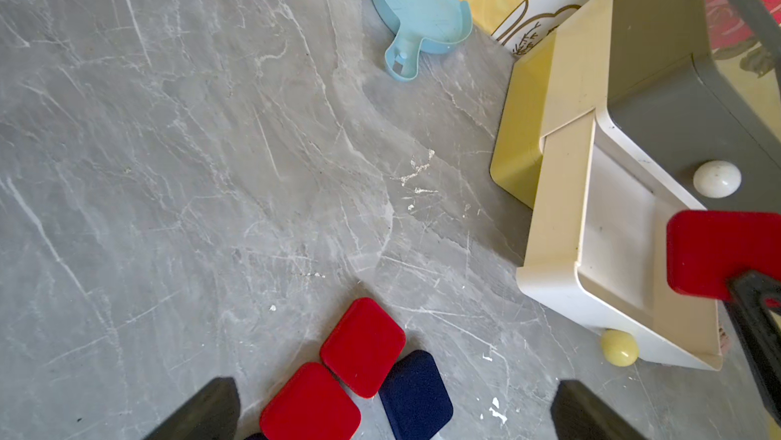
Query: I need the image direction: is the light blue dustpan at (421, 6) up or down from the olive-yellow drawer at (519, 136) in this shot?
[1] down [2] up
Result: 2
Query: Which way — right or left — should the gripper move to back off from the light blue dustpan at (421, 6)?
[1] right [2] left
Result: 2
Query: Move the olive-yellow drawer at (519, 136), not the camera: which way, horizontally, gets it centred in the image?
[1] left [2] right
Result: 1
